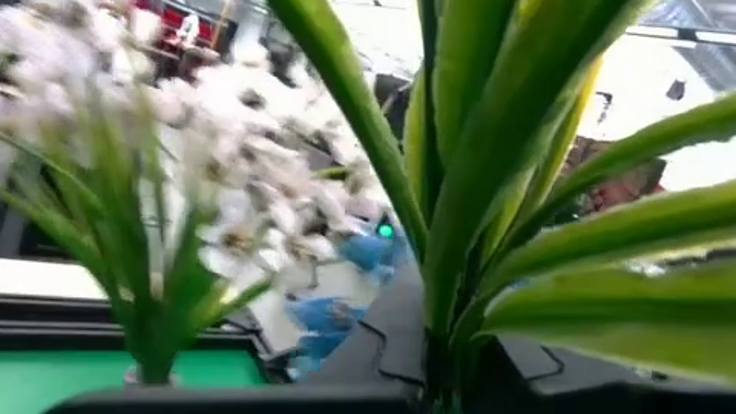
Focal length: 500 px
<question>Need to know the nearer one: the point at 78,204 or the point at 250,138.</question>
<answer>The point at 250,138</answer>
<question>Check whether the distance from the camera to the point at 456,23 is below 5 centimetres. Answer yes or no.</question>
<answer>No</answer>
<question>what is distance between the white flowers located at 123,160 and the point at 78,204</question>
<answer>Around 3.0 centimetres</answer>
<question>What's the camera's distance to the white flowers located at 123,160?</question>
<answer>Around 22.3 centimetres</answer>
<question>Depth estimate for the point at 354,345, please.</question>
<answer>Around 6.8 centimetres</answer>
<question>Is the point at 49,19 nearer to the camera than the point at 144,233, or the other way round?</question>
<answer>The point at 49,19</answer>
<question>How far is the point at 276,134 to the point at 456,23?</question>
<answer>Around 13.5 centimetres</answer>
